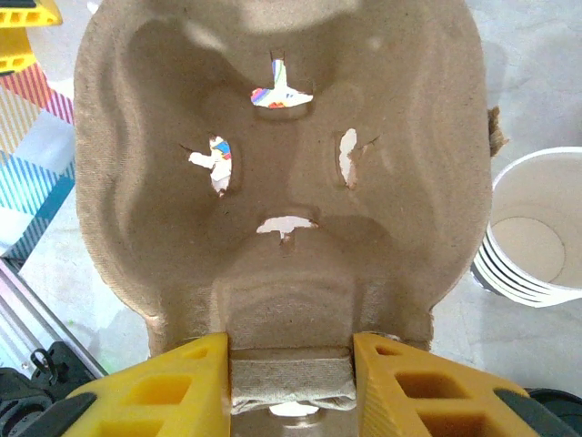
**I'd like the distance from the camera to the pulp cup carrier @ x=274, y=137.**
about 5.1 inches

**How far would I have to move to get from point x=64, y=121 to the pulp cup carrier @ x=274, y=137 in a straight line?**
about 24.2 inches

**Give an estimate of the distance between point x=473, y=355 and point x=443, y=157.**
about 13.3 inches

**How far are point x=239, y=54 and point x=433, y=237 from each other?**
about 3.1 inches

